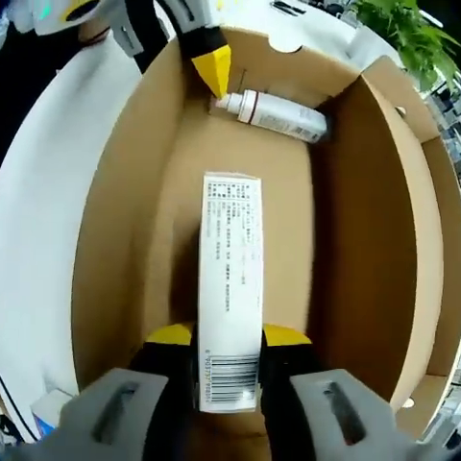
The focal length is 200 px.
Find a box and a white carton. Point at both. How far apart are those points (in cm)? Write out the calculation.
Box: at (365, 226), depth ≈ 11.7 cm
White carton: at (230, 228), depth ≈ 8.7 cm
Offset across the image ≈ 9.9 cm
Depth offset = 11.7 - 8.7 = 3.0 cm
Total distance = √(offset across the image² + depth offset²) = √(9.9² + 3.0²) = 10.3 cm
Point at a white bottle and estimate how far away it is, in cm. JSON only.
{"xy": [282, 115], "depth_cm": 15.5}
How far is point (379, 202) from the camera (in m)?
0.104
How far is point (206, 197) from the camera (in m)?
0.089
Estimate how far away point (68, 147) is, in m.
0.153
